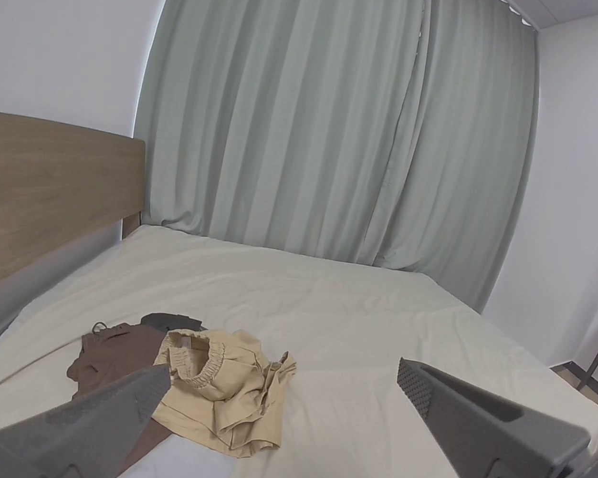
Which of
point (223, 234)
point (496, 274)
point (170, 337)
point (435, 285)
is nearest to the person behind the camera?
point (170, 337)

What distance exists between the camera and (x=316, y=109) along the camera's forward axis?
129.9cm

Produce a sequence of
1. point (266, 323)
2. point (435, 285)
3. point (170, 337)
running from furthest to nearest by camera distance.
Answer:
point (435, 285) → point (266, 323) → point (170, 337)

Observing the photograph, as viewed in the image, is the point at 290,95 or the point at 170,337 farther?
the point at 290,95

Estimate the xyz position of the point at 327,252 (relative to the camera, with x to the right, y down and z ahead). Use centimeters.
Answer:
(18.8, 8.9, 162.6)

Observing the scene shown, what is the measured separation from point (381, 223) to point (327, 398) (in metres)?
1.242

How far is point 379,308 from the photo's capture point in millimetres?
1018

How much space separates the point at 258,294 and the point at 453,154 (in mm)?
1579

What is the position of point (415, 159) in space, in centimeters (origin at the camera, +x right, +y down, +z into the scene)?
(77.1, -51.9, 151.9)

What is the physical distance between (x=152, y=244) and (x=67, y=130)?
617 mm

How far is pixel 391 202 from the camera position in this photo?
151.2 cm

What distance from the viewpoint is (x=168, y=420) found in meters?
0.300

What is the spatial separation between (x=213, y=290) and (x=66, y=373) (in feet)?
1.732

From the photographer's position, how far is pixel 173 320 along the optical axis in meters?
0.544

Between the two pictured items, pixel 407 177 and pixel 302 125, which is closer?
pixel 302 125

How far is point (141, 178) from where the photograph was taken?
1154 mm

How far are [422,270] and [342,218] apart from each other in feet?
2.469

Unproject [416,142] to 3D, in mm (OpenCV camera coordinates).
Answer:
(772, -623, 1486)

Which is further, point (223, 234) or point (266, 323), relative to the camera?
point (223, 234)

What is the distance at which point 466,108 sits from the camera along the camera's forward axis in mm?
1440

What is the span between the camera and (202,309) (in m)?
0.693

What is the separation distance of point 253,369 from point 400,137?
149.9cm

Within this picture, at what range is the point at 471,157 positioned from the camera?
156.5cm
